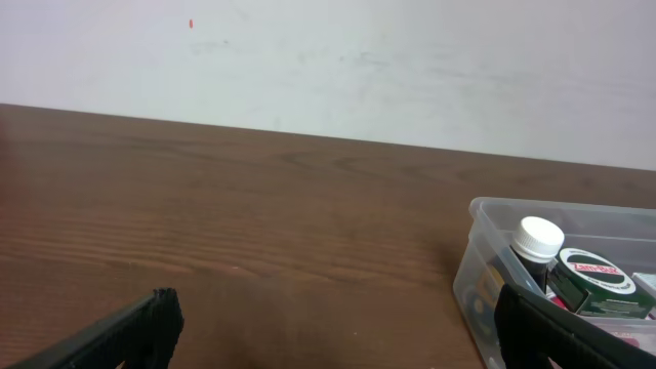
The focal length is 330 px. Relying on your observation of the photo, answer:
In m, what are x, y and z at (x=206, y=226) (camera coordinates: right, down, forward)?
(-0.137, 0.045, 0.368)

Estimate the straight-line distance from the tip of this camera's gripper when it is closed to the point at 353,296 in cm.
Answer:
22.8

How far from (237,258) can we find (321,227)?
0.105 meters

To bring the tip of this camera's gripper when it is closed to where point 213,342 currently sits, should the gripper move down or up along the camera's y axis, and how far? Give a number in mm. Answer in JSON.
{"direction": "down", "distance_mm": 88}

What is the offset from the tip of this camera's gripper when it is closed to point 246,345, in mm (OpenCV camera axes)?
(-64, 91, 162)

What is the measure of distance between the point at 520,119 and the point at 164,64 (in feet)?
2.031

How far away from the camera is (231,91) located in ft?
1.841

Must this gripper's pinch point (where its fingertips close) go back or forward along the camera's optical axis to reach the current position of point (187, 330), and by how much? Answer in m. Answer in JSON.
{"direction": "forward", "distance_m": 0.167}

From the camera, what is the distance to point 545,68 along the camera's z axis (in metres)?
0.549

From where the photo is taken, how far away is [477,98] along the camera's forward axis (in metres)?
0.575

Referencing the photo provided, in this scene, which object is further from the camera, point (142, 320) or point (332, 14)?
point (332, 14)

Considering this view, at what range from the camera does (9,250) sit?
30.6cm

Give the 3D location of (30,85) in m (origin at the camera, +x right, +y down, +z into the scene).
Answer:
(-0.502, -0.167, 0.551)

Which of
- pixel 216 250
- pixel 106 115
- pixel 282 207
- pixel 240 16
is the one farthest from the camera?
pixel 106 115

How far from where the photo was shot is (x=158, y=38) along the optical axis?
1.686 feet

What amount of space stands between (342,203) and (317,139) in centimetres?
19.5

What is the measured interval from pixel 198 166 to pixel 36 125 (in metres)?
0.287

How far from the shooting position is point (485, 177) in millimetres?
552

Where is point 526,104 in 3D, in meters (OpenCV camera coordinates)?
(0.345, -0.144, 0.582)

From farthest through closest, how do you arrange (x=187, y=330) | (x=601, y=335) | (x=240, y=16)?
(x=240, y=16), (x=187, y=330), (x=601, y=335)

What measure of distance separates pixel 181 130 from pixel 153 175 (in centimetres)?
14.8

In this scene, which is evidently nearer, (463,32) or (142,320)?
(142,320)

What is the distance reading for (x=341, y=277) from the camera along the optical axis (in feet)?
1.080

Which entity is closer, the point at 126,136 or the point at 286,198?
the point at 286,198

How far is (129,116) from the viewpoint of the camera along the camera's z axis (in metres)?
0.584

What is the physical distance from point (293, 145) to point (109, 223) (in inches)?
11.76

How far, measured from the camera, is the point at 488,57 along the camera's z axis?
1.766 ft
